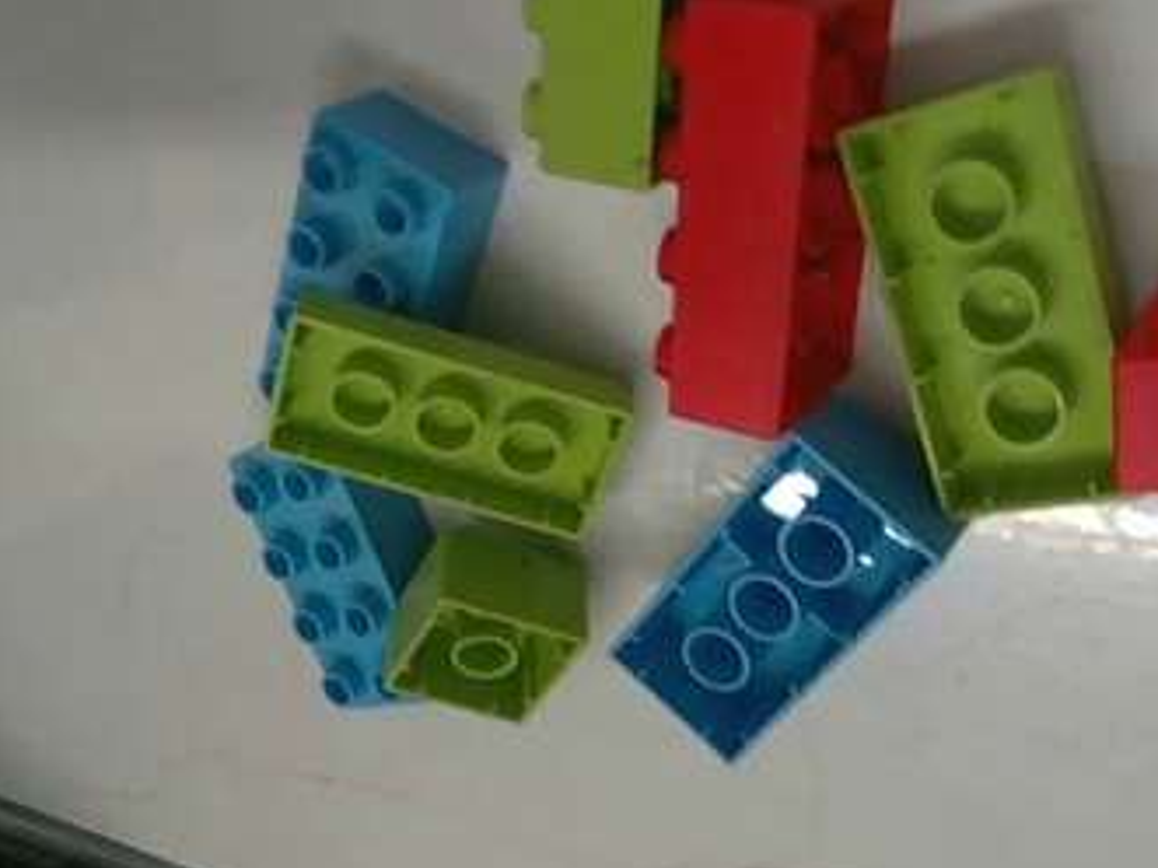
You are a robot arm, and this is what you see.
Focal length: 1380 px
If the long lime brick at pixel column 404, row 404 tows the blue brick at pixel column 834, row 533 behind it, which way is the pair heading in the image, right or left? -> left
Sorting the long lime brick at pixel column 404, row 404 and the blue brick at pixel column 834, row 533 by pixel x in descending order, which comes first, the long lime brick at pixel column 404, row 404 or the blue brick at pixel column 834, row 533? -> the blue brick
